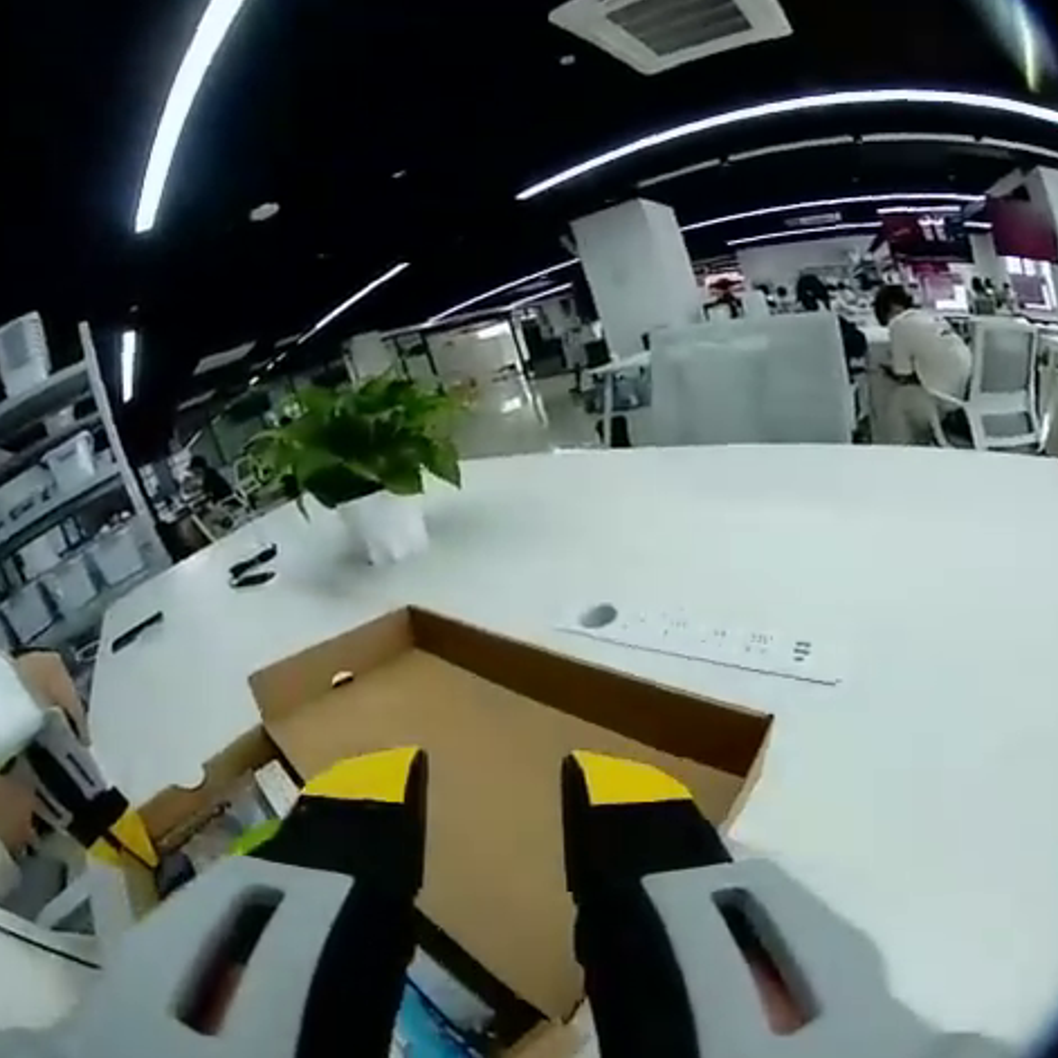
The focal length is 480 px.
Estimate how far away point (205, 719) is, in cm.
49.1
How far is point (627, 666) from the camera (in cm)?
39.3
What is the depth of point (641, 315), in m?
4.507
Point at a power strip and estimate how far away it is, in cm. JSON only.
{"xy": [657, 632], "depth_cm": 42.1}
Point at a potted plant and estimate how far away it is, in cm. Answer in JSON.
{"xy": [358, 448], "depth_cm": 72.0}
